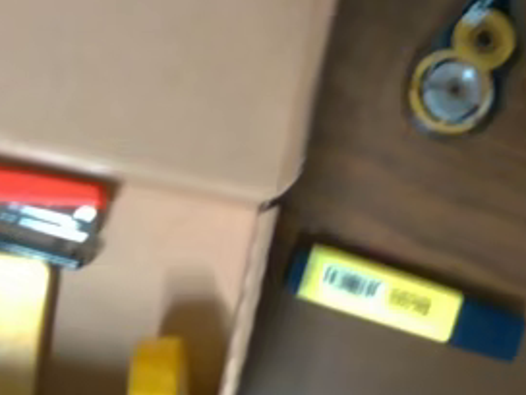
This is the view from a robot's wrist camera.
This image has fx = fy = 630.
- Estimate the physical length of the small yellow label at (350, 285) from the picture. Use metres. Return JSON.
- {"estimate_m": 0.074}
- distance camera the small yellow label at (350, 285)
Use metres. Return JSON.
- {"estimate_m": 0.295}
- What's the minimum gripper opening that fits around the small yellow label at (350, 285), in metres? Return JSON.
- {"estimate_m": 0.026}
